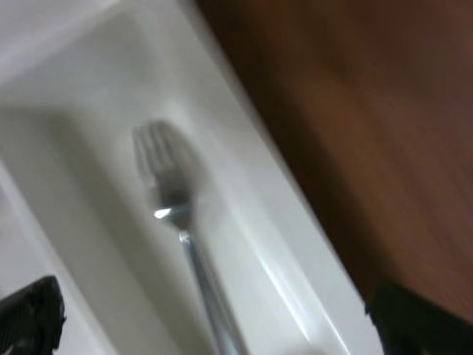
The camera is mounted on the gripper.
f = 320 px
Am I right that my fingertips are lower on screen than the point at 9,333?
No.
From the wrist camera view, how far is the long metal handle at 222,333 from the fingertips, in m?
The fingertips are 0.128 m from the long metal handle at 222,333.
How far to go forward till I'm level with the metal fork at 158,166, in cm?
Estimated 11.7 cm.
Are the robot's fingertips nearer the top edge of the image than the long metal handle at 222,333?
Yes.
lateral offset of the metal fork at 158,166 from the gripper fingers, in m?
About 0.038 m to the left.
